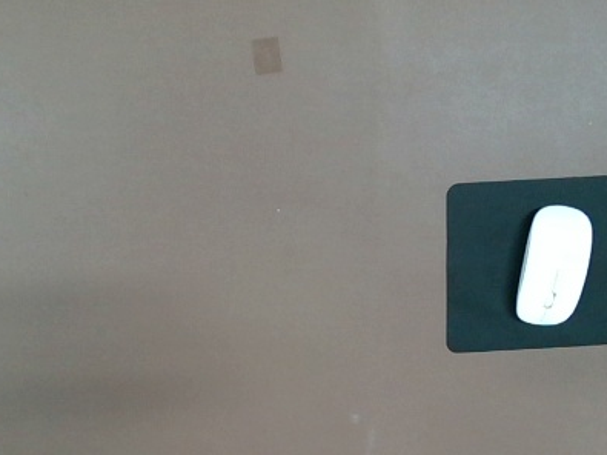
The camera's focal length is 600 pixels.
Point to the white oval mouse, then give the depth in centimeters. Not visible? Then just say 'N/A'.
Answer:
[553, 265], 54.2cm
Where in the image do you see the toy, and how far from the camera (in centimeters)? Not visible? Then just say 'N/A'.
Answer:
N/A
